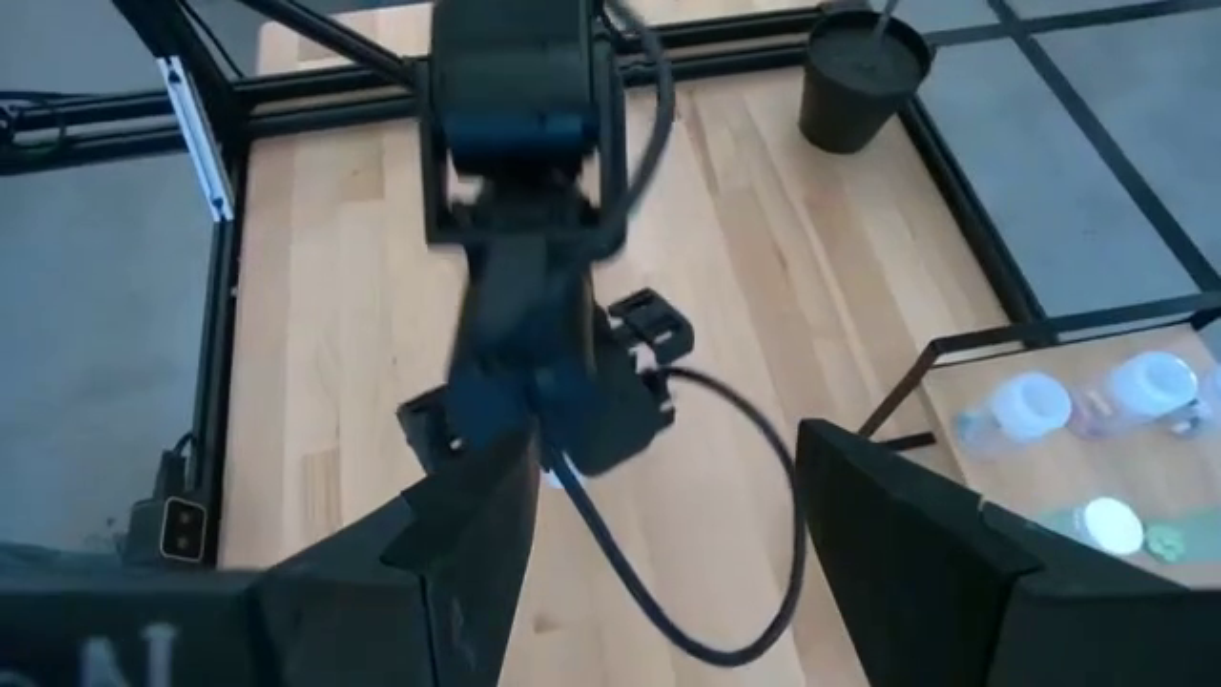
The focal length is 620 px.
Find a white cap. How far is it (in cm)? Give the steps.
Pixel: (1027, 403)
Edges: (1016, 376), (1045, 434)
Apparent size = √((1045 - 1016)² + (434 - 376)²) = 65 px
Physical size ≈ 3.3 cm
Depth = focal length · physical size / apparent size = 620 · 3.3 / 65 = 31.5 cm
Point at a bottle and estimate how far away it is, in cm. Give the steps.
Pixel: (1151, 384)
Edges: (1117, 366), (1142, 422)
Apparent size = √((1142 - 1117)² + (422 - 366)²) = 61 px
Physical size ≈ 3.2 cm
Depth = focal length · physical size / apparent size = 620 · 3.2 / 61 = 32.5 cm
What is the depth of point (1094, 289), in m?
1.62
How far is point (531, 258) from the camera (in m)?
0.23
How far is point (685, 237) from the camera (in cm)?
61.9
